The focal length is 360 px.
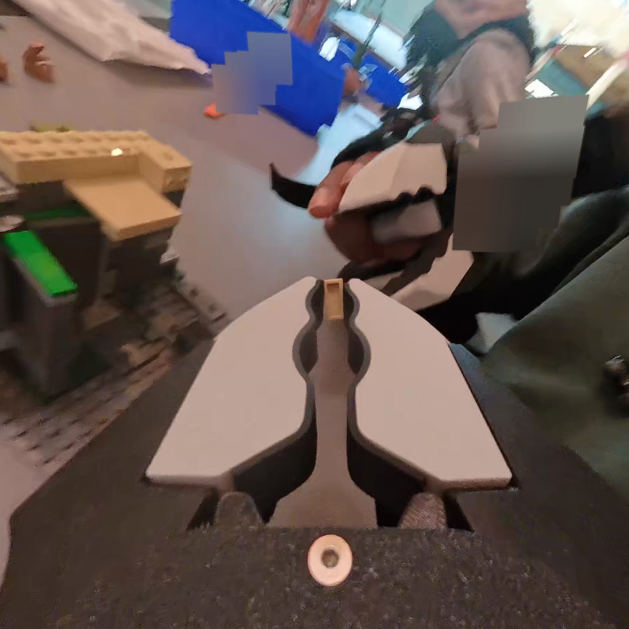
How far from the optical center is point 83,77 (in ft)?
1.300

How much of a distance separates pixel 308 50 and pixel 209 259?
64.8cm

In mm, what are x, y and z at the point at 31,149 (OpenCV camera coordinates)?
(-103, -60, 139)

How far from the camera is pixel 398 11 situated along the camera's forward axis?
4.356 m

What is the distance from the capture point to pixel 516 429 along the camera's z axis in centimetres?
7.0

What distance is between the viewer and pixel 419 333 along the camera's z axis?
97 mm

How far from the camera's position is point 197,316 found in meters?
0.246

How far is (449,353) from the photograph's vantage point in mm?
90

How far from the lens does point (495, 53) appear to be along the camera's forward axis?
88.4cm

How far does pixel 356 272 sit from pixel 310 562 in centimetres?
23.4

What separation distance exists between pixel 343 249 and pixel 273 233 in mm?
120

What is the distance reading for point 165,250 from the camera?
23.7 cm

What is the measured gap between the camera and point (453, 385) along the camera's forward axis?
81 mm

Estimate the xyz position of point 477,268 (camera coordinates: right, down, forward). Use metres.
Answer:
(0.103, -0.029, 0.222)

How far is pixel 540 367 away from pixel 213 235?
27.5cm

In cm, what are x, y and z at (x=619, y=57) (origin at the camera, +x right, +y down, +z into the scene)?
(398.7, -334.6, 444.5)

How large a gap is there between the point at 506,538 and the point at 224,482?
0.046 m
